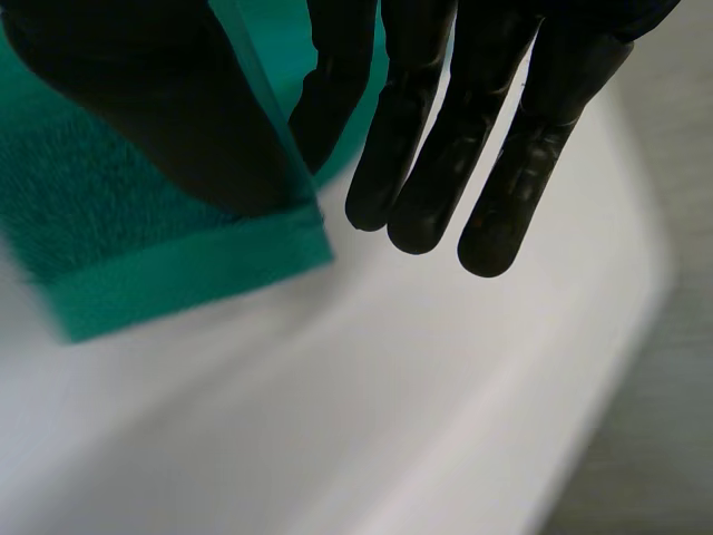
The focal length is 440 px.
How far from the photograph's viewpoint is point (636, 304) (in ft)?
1.86

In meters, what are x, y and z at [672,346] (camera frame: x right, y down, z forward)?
(0.481, 0.124, 0.654)

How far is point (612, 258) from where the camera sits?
54.1 cm

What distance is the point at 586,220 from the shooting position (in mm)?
512

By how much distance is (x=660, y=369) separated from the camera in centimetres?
68.2

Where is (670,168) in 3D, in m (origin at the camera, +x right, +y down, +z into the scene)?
(0.408, -0.122, 0.558)

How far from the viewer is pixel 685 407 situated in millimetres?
681

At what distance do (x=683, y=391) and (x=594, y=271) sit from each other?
13.35 inches

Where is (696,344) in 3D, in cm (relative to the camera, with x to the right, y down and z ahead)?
(50.0, 11.8, 63.1)

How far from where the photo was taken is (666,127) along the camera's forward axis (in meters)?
0.54

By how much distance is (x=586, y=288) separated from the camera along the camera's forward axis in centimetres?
49.6

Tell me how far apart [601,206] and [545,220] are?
0.438 ft

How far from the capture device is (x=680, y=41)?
0.50m

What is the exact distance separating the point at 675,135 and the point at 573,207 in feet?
0.60

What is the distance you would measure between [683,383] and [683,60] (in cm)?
46.8

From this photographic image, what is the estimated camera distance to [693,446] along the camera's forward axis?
70.1 cm
